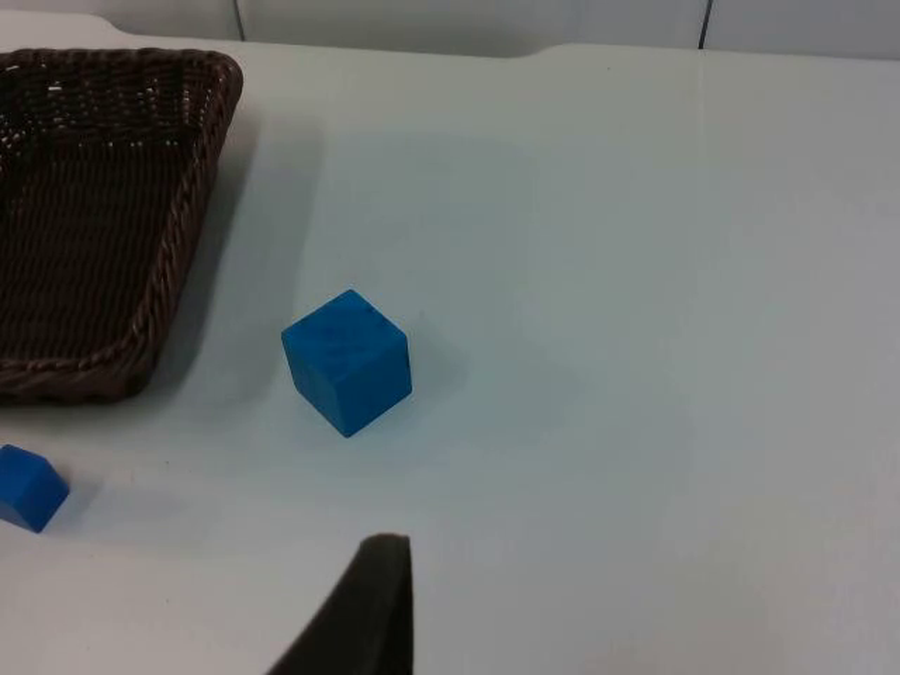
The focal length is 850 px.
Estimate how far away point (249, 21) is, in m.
0.754
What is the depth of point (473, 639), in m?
0.393
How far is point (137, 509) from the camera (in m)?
0.441
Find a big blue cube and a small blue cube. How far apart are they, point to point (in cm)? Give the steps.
Big blue cube: pixel (348, 363), depth ≈ 43.8 cm
Small blue cube: pixel (28, 487), depth ≈ 42.7 cm
Difference in the image plane ≈ 16.7 cm
Depth difference = 43.8 - 42.7 = 1.1 cm
Total distance = √(difference in the image plane² + depth difference²) = √(16.7² + 1.1²) = 16.7 cm
